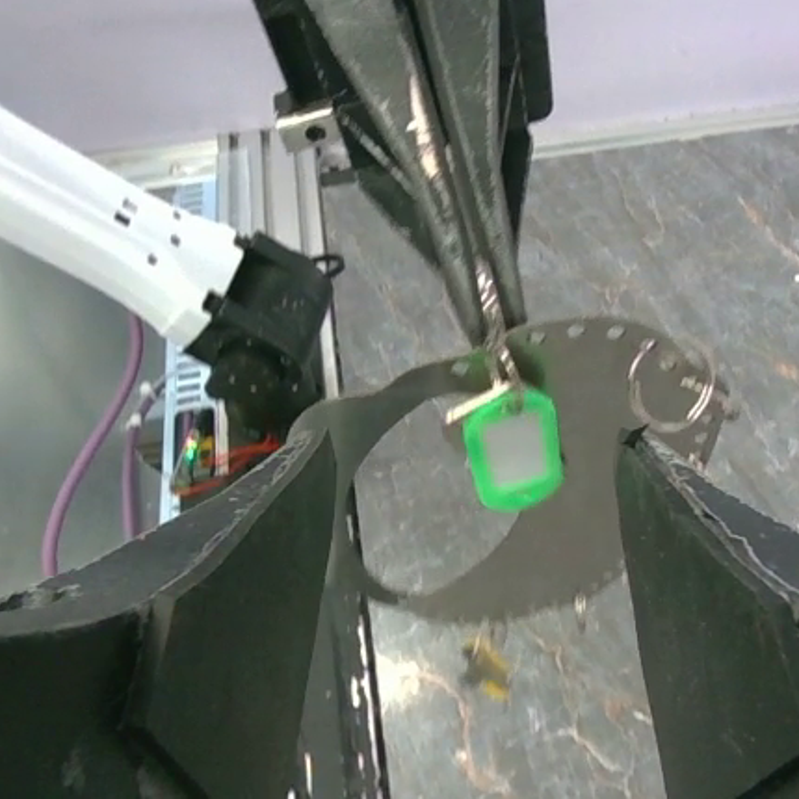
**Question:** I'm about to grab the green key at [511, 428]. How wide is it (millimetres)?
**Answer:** 21 mm or so.

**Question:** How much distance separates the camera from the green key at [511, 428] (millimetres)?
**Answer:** Roughly 179 mm.

